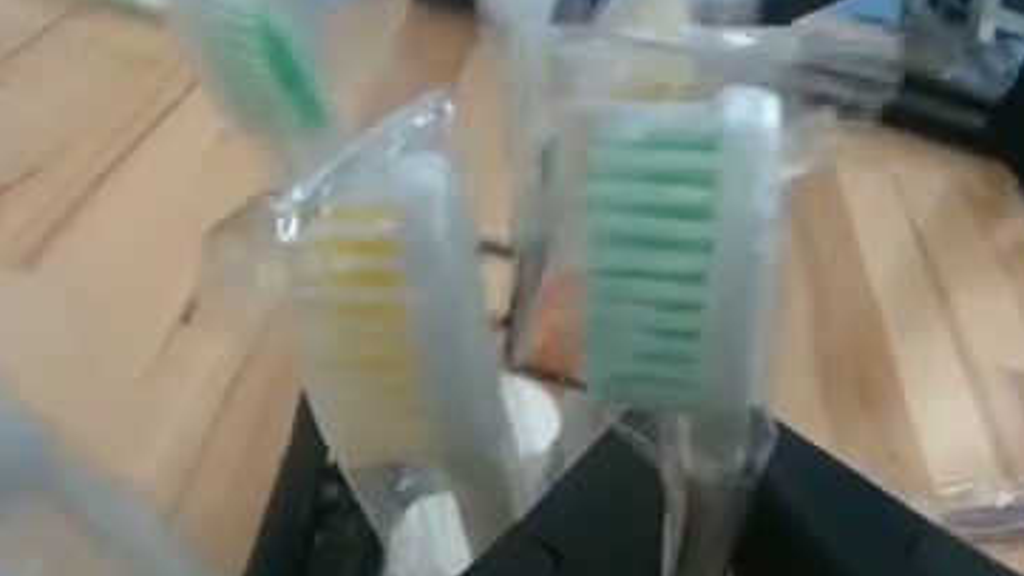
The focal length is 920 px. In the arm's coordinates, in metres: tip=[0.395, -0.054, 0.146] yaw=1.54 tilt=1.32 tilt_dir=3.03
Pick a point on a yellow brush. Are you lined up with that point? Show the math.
Yellow brush: at (361, 305)
Where the gripper would land if lowered straight down: below the image
Error right in the image ≈ -0.040 m
Error up in the image ≈ -0.012 m (as if seen from straight overhead; perspective puts the point's pixel above the landing spot)
Image right, in the arm's axes = (cos(yaw), sin(yaw)) = (cos(1.54), sin(1.54)) = (0.031, 1.000)
Image up, in the arm's axes = (-sin(yaw), cos(yaw)) = (-1.000, 0.031)
Move = error right × image right + error up × image up = -0.040 × (0.031, 1.000) + (-0.012) × (-1.000, 0.031) = (0.011, -0.040) m
Goal = tip + move = (0.395, -0.054) + (0.011, -0.040) = (0.406, -0.094) m
Length of the move = √(0.011² + (-0.040)²) = 0.041 m
Lined up (within 0.02 m)? 0.041 ≥ 0.02, so no
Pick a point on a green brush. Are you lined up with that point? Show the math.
Green brush: at (653, 251)
Where the gripper would land if lowered straight down: below the image
Error right in the image ≈ -0.016 m
Error up in the image ≈ -0.011 m (as if seen from straight overhead; perspective puts the point's pixel above the landing spot)
Image right, in the arm's axes = (cos(yaw), sin(yaw)) = (cos(1.54), sin(1.54)) = (0.031, 1.000)
Image up, in the arm's axes = (-sin(yaw), cos(yaw)) = (-1.000, 0.031)
Move = error right × image right + error up × image up = -0.016 × (0.031, 1.000) + (-0.011) × (-1.000, 0.031) = (0.011, -0.016) m
Goal = tip + move = (0.395, -0.054) + (0.011, -0.016) = (0.406, -0.070) m
Length of the move = √(0.011² + (-0.016)²) = 0.019 m
Lined up (within 0.02 m)? 0.019 < 0.02, so yes
